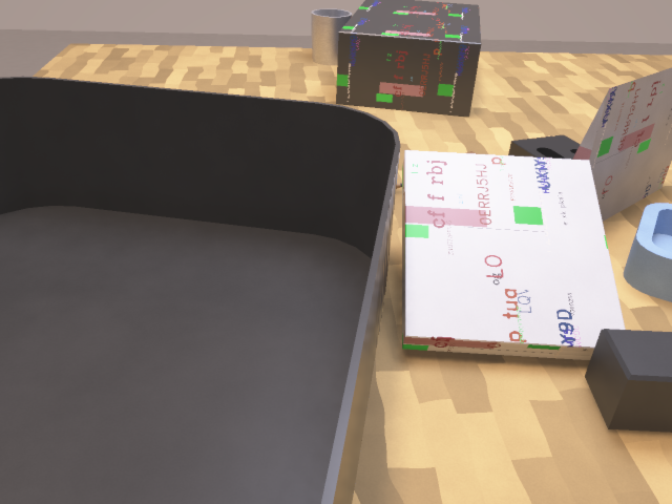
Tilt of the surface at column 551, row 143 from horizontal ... 1°
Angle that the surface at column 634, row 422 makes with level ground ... 90°
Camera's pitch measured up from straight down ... 58°
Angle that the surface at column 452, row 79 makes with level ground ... 90°
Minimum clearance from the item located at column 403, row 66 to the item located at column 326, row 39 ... 1.2 cm
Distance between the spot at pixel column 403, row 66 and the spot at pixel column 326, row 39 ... 16.5 cm
